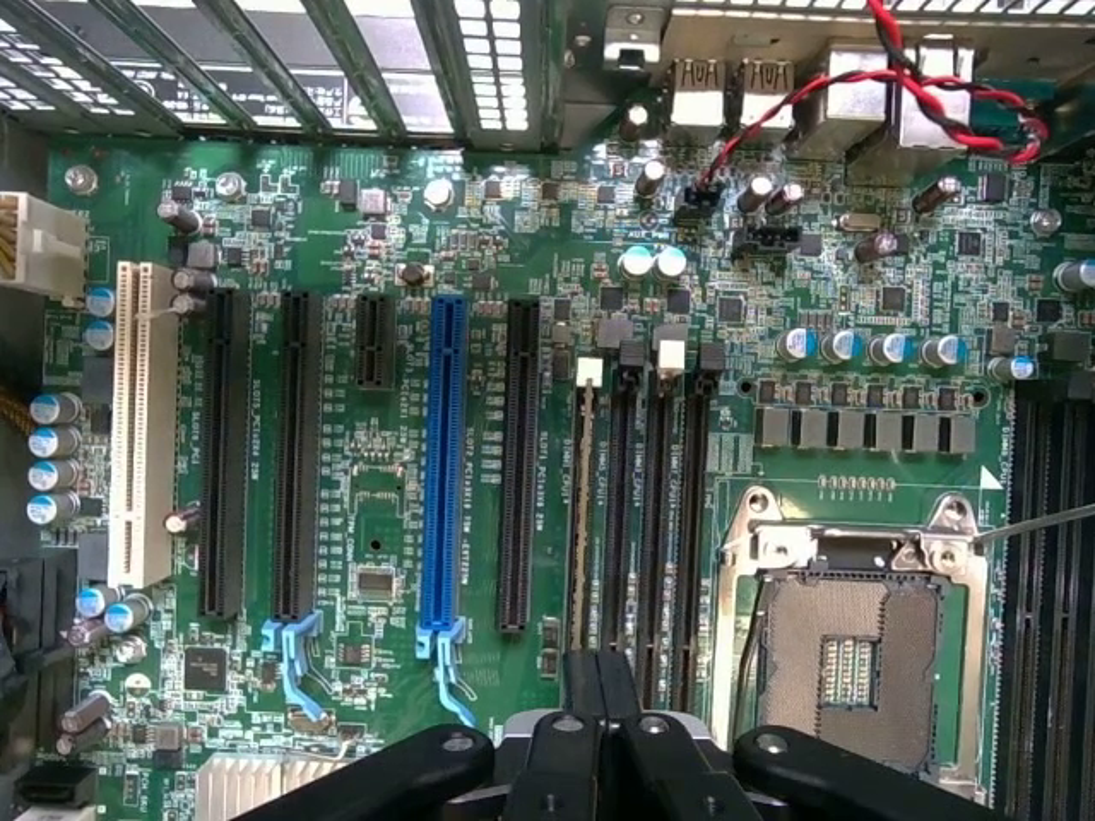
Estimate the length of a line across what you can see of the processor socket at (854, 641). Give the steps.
Physical size ≈ 7.7 cm
Endpoints: (715, 636), (984, 646)
Size in the image = √((984 - 715)² + (646 - 636)²) = 269 px
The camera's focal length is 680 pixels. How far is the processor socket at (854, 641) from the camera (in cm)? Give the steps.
Distance from the camera = focal length · physical size / size in the image = 680 · 7.7 / 269 = 19.5 cm
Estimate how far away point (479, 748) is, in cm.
8.9
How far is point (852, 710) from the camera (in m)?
0.190
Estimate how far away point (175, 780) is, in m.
0.192
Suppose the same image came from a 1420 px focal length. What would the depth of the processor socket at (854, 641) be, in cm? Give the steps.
Distance from the camera = focal length · physical size / size in the image = 1420 · 7.7 / 269 = 40.6 cm
